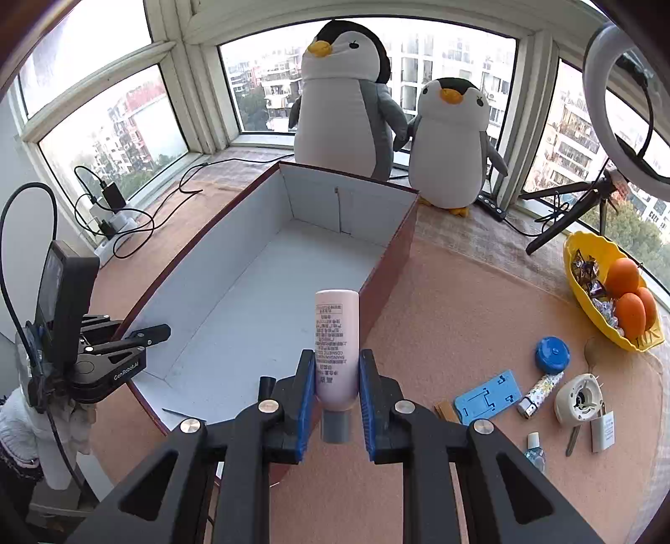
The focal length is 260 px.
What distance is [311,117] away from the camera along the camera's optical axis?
0.35 m

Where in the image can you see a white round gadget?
(580,400)

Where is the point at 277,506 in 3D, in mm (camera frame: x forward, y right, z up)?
(180, -57, -210)

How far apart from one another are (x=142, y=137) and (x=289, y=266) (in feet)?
1.88

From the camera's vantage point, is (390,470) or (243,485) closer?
(243,485)

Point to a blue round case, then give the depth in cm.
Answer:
[553,355], 21.8 cm

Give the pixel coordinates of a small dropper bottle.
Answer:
(535, 452)

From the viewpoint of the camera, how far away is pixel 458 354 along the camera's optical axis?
0.840ft

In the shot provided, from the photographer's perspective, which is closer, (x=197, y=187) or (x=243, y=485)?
(x=243, y=485)

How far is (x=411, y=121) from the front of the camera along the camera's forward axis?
1.077ft

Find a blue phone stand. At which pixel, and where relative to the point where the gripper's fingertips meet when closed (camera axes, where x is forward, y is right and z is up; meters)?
(488, 396), offset (0.091, 0.158, -0.074)

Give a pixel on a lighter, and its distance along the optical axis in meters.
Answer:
[540, 389], 0.207 meters

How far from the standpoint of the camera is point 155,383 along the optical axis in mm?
218

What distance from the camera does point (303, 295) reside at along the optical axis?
31.2 centimetres

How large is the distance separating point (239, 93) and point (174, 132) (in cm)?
20.8

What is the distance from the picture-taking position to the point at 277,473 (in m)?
0.17

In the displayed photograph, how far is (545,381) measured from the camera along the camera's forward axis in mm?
211

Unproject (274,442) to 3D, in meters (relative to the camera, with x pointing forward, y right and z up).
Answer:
(0.064, -0.018, -0.044)

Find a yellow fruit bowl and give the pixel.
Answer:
[586,293]

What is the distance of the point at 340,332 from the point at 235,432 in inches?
2.31

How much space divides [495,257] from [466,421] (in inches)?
9.38

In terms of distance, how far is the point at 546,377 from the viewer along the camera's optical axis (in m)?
0.21

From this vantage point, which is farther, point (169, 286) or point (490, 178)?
point (490, 178)
